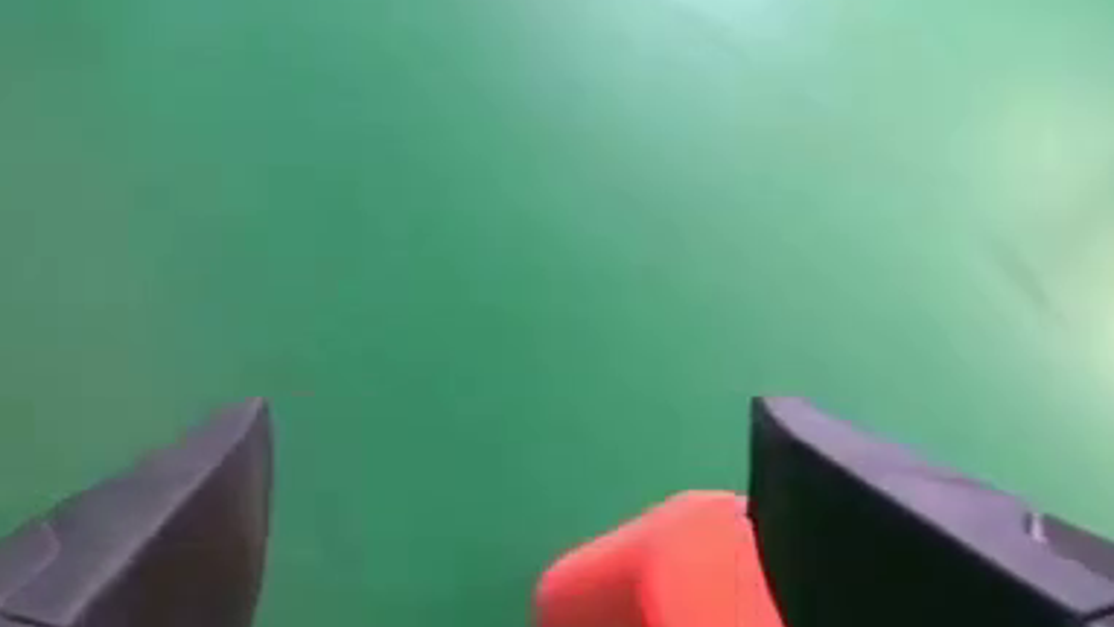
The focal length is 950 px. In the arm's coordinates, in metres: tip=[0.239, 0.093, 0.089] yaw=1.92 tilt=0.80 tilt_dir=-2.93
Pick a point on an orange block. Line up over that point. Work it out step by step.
Orange block: pixel (660, 599)
Spot straight below the gripper: (408, 559)
Offset right in the image ~ 0.032 m
Offset up in the image ~ -0.014 m
Image right, in the arm's axes = (cos(yaw), sin(yaw)) = (cos(1.92), sin(1.92)) = (-0.342, 0.940)
Image up, in the arm's axes = (-sin(yaw), cos(yaw)) = (-0.940, -0.342)
Move = offset right * image right + offset up * image up = 0.032 * (-0.342, 0.940) + (-0.014) * (-0.940, -0.342) = (0.002, 0.035) m
Target = tip + move = (0.239, 0.093) + (0.002, 0.035) = (0.241, 0.128) m
Distance to move = sqrt(0.002**2 + 0.035**2) = 0.035 m
Already lined up (within 0.02 m)? 0.035 >= 0.02, so no
